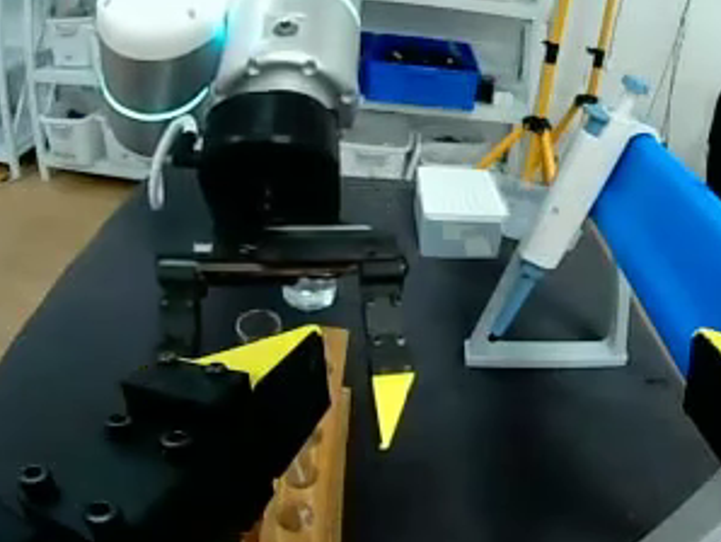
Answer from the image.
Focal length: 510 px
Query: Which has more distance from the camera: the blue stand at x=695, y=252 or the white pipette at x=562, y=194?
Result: The white pipette.
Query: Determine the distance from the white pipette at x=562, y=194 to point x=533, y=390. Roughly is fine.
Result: Approximately 22 cm.
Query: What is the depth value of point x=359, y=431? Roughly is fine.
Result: Approximately 42 cm.
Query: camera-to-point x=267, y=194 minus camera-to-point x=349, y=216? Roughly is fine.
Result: Approximately -48 cm.
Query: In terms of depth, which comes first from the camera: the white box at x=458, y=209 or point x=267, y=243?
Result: Point x=267, y=243.
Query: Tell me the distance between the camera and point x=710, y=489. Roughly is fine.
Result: Approximately 15 cm.
